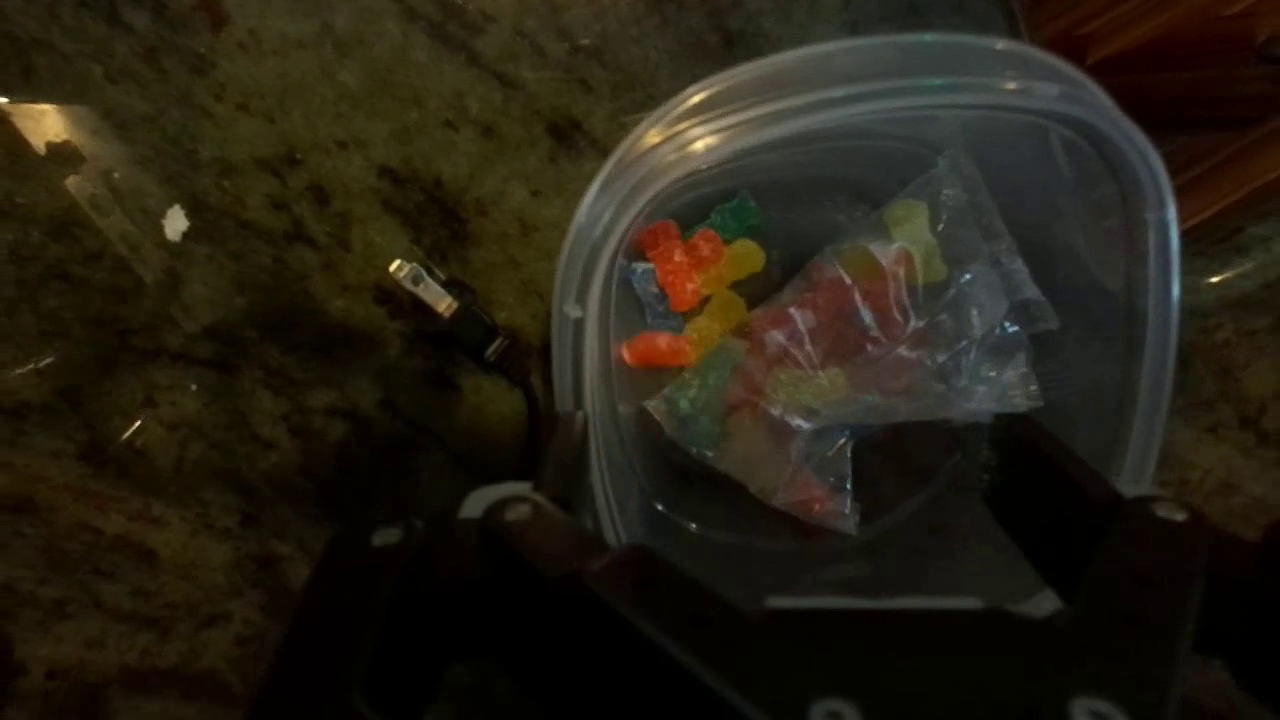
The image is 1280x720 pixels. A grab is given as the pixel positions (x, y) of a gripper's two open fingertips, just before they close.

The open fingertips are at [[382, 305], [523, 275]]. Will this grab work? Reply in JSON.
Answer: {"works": true}

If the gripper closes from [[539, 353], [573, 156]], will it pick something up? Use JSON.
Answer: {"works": false, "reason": "misses"}

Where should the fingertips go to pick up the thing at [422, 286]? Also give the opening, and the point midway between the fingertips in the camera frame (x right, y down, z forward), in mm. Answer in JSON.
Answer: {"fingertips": [[418, 333], [507, 273]], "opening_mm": 36, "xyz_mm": [-60, -19, 240]}

